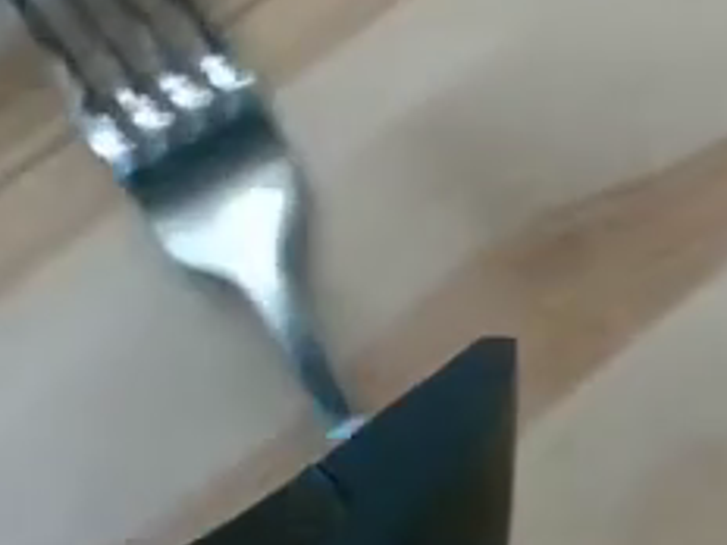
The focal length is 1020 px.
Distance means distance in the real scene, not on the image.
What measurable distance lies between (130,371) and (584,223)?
2.43 inches

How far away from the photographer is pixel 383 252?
13.6 cm

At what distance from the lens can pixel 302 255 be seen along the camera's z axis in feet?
0.454

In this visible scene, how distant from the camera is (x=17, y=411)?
14.3 cm

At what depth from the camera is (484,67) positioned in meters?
0.136

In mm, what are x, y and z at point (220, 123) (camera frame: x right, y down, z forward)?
(-18, -20, 140)

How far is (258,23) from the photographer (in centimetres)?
14.2

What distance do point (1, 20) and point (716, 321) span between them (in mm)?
104

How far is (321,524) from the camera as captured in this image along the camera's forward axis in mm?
68

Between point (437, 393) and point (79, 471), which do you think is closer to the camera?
point (437, 393)

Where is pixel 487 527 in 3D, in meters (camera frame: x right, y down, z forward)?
(0.011, 0.021, 0.085)

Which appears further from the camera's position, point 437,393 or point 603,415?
point 603,415

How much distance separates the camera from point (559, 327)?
0.131 meters

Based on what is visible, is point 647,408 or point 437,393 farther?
point 647,408

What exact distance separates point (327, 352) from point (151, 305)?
0.078 ft

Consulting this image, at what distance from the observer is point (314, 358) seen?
0.135m
